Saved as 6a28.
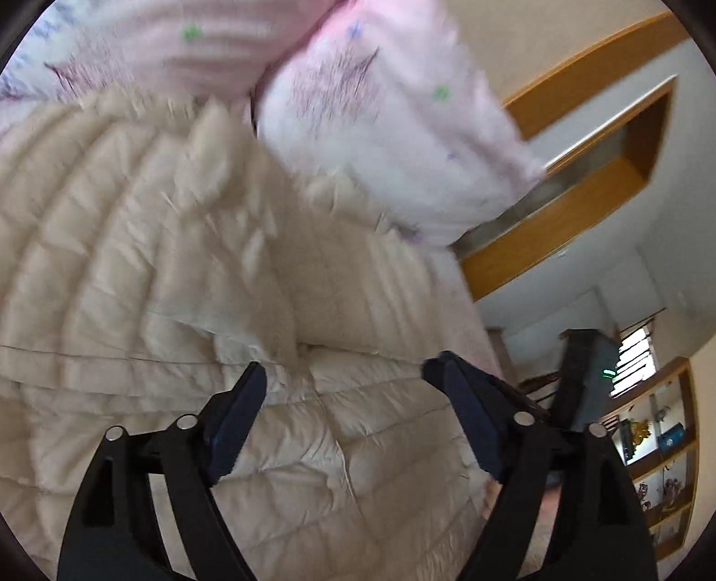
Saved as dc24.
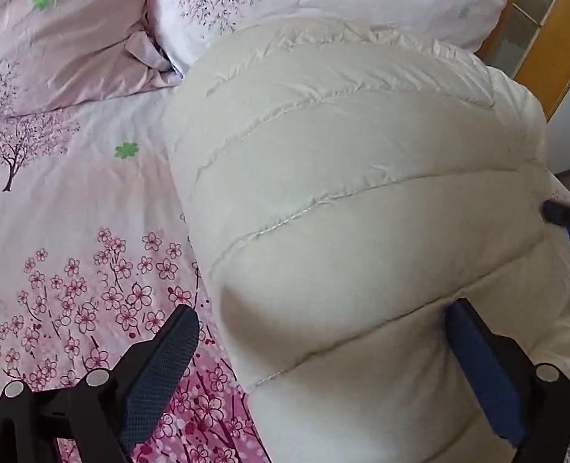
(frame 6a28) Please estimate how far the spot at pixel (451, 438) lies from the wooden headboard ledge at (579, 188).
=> 177.4 cm
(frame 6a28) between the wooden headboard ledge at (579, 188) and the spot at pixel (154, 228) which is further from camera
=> the wooden headboard ledge at (579, 188)
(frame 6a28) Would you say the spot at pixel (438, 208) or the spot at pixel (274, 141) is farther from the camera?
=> the spot at pixel (438, 208)
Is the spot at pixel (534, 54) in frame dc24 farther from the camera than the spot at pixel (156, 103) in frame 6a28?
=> yes
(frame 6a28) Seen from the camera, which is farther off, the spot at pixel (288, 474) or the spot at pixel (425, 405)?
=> the spot at pixel (425, 405)
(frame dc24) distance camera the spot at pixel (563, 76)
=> 105.1 cm
